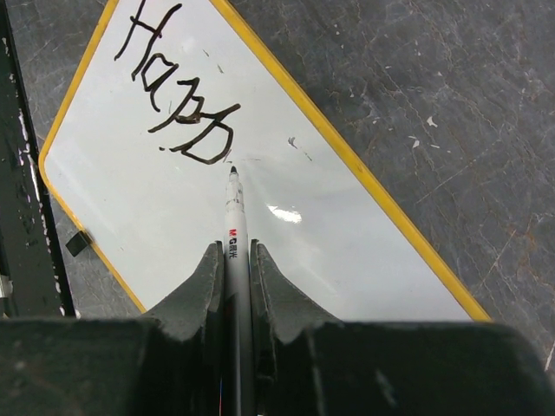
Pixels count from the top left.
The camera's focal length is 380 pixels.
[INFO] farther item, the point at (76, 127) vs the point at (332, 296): The point at (76, 127).
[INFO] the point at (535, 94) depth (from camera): 14.4 in.
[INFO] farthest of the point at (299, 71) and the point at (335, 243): The point at (299, 71).
